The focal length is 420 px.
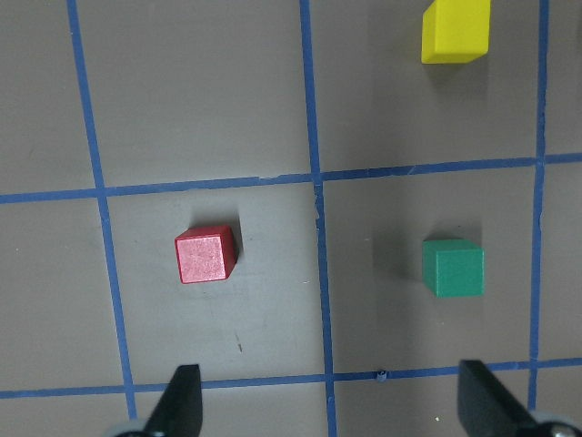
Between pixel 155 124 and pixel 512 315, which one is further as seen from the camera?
pixel 512 315

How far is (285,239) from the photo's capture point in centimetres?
47.7

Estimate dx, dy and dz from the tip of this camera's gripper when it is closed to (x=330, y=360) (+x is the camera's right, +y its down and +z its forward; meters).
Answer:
(0.030, 0.111, 0.339)

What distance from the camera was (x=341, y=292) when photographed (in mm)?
486

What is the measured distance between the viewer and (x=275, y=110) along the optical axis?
17.83 inches

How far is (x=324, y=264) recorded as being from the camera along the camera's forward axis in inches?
18.93

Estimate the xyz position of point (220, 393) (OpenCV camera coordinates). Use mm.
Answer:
(-90, 213, 509)

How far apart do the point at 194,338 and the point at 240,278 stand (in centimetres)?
9.3

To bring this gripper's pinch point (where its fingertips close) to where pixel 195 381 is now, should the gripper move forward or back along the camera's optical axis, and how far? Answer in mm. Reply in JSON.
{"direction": "back", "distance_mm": 24}

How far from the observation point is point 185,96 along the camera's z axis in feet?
1.482

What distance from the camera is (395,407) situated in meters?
0.509

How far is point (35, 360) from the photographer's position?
505mm

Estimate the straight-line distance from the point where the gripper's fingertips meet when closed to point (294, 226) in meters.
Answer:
0.318

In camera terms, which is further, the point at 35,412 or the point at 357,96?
the point at 35,412

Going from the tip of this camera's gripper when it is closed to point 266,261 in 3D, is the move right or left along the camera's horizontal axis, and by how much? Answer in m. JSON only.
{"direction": "left", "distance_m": 0.044}

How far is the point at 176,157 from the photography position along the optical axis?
0.463 metres

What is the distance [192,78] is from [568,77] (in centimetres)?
39.9

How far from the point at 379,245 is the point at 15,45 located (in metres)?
0.448

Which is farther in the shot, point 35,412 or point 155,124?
point 35,412

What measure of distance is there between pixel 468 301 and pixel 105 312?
423 millimetres

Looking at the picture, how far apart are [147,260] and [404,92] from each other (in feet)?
1.118

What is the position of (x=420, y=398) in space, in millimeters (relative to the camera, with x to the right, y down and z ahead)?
(151, 218, 507)

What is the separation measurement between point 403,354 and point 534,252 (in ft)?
0.620

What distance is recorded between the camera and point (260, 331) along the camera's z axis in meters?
0.496

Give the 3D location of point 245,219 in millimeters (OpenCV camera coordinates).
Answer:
(-56, 3, 474)
